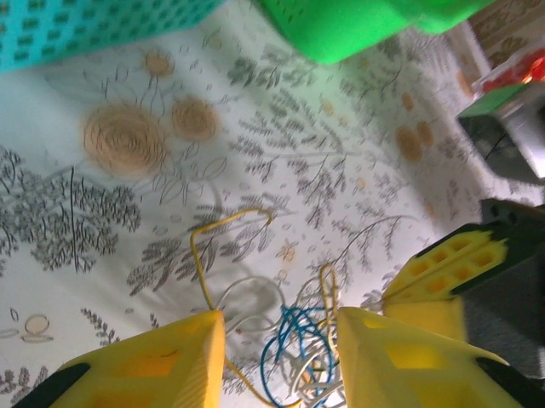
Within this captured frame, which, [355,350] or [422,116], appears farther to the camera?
[422,116]

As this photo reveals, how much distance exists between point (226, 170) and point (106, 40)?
89 millimetres

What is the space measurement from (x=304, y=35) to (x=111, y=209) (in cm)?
18.5

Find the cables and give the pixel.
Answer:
(294, 340)

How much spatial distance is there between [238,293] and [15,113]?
0.134m

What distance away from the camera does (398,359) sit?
0.072 m

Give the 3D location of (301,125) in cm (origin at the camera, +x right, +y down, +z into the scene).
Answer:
(1.9, -5.8, 24.5)

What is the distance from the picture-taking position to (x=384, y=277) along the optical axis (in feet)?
0.820

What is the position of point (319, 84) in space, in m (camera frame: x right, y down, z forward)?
(0.036, -0.099, 0.272)

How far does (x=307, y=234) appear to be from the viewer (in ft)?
0.719

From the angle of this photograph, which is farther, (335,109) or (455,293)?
(335,109)

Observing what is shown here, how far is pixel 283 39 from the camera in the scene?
0.261 m

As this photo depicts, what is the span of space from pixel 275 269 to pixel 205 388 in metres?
0.125

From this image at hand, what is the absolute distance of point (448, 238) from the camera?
0.593ft

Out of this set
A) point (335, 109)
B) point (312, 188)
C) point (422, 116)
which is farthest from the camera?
point (422, 116)

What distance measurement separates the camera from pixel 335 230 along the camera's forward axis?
234 millimetres

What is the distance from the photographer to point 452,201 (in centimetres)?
34.2

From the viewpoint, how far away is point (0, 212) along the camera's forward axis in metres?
0.131
